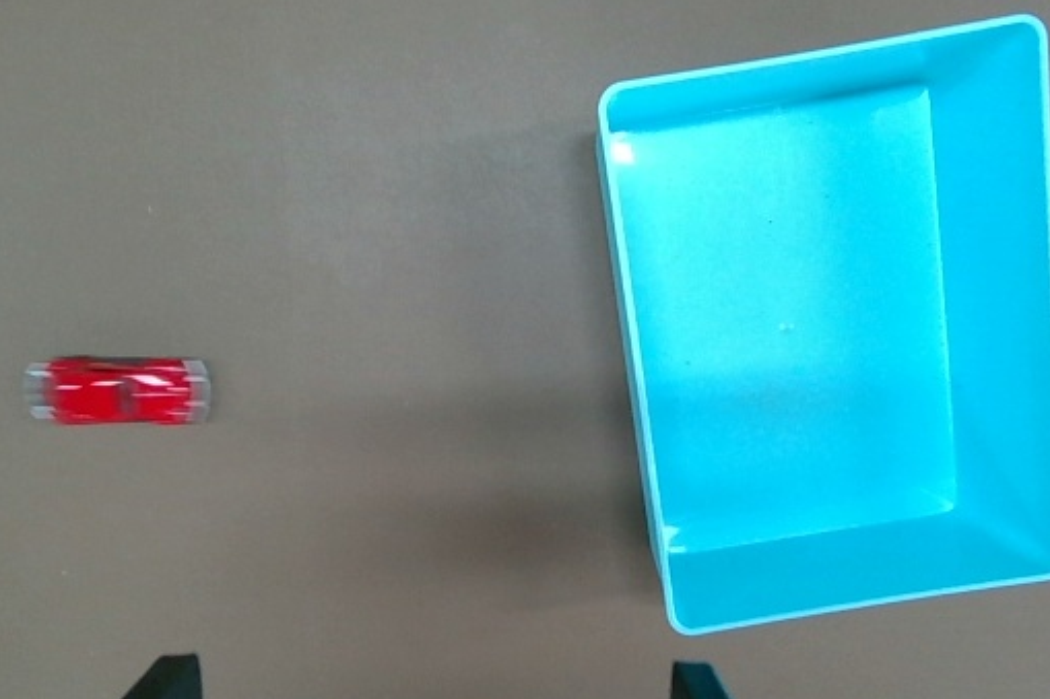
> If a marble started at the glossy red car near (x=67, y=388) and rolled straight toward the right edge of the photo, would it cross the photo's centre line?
yes
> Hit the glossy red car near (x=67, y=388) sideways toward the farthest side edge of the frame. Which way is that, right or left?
right
